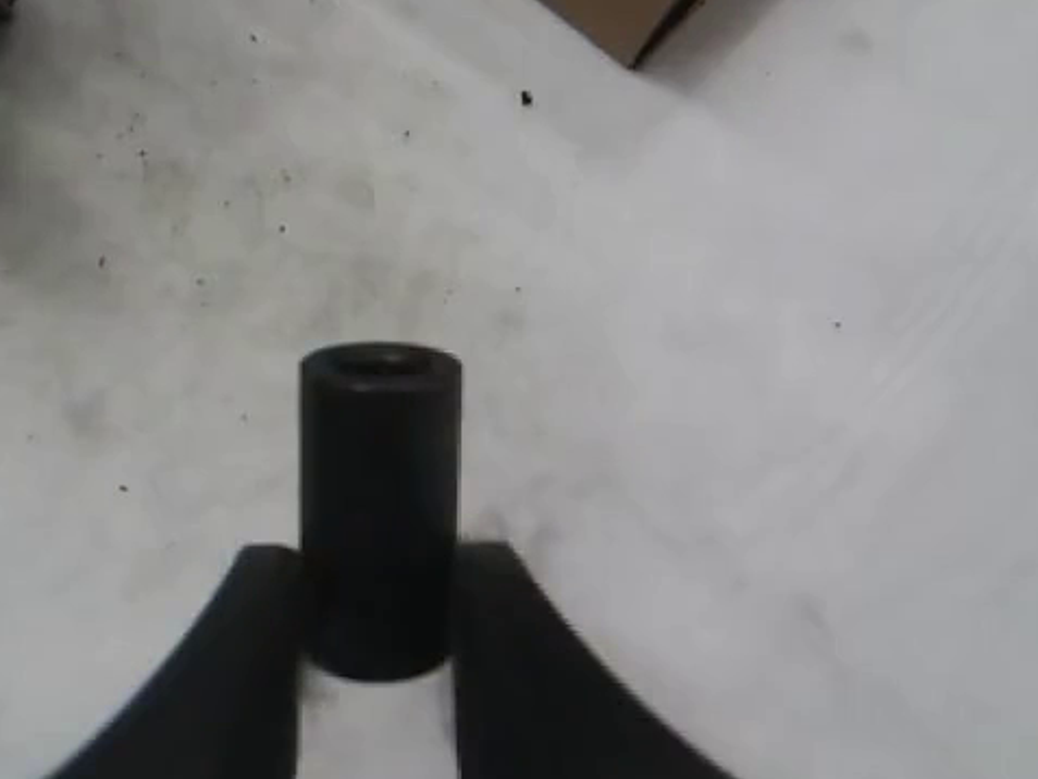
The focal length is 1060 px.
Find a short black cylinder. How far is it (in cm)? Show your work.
Pixel: (381, 405)
Endpoints: (380, 344), (380, 679)
Size in pixels = 679 - 344 = 335 px
Actual size: about 3.6 cm
Depth = focal length * actual size / size in pixels = 1060 * 3.6 / 335 = 11.4 cm
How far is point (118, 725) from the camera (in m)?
0.081
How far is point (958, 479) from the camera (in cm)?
26.5
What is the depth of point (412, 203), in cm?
27.1
